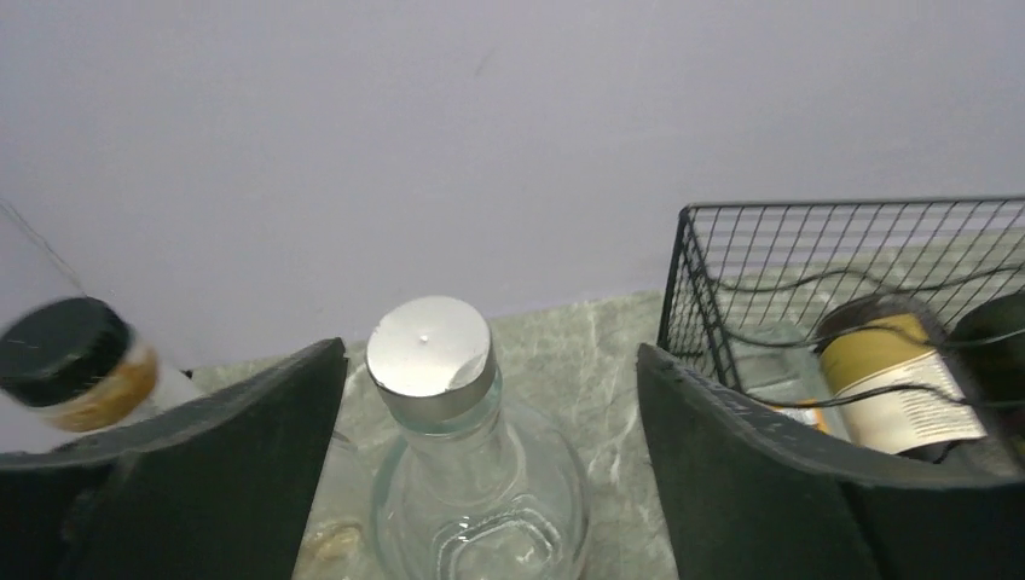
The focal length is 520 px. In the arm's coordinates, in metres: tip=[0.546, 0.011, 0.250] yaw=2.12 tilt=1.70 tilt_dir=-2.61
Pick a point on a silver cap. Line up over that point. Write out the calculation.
Silver cap: at (432, 367)
Where the gripper would land: (489, 354)
Error right in the picture ≈ -0.012 m
Error up in the picture ≈ -0.015 m
Picture right, in the arm's axes = (cos(yaw), sin(yaw)) = (cos(2.12), sin(2.12)) = (-0.522, 0.853)
Picture up, in the arm's axes = (-sin(yaw), cos(yaw)) = (-0.853, -0.522)
Move = error right × picture right + error up × picture up = -0.012 × (-0.522, 0.853) + (-0.015) × (-0.853, -0.522) = (0.019, -0.002) m
Goal = tip + move = (0.546, 0.011) + (0.019, -0.002) = (0.565, 0.009) m
Distance to move = √(0.019² + (-0.002)²) = 0.019 m
Lined up already (within 0.02 m)? 0.019 < 0.02, so yes
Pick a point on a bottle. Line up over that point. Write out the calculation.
Bottle: at (87, 375)
Where the gripper would land: (489, 354)
Error right in the picture ≈ -0.096 m
Error up in the picture ≈ -0.020 m
Picture right, in the arm's axes = (cos(yaw), sin(yaw)) = (cos(2.12), sin(2.12)) = (-0.522, 0.853)
Picture up, in the arm's axes = (-sin(yaw), cos(yaw)) = (-0.853, -0.522)
Move = error right × picture right + error up × picture up = -0.096 × (-0.522, 0.853) + (-0.020) × (-0.853, -0.522) = (0.067, -0.071) m
Goal = tip + move = (0.546, 0.011) + (0.067, -0.071) = (0.613, -0.060) m
Distance to move = √(0.067² + (-0.071)²) = 0.098 m
Lined up already (within 0.02 m)? 0.098 ≥ 0.02, so no
